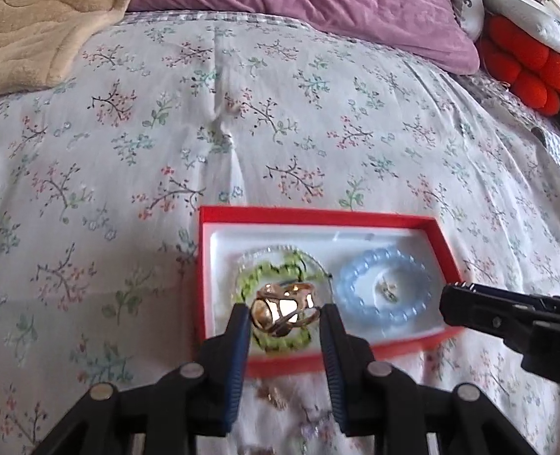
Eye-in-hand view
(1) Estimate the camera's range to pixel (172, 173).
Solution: Depth: 0.240 meters.
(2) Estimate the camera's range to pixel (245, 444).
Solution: Depth: 0.149 meters.
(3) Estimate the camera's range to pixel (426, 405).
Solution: Depth: 0.062 meters.
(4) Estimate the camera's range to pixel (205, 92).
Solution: Depth: 0.293 meters.
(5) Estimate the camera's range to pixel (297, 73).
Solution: Depth: 0.330 meters.
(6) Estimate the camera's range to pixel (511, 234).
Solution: Depth: 0.315 meters.
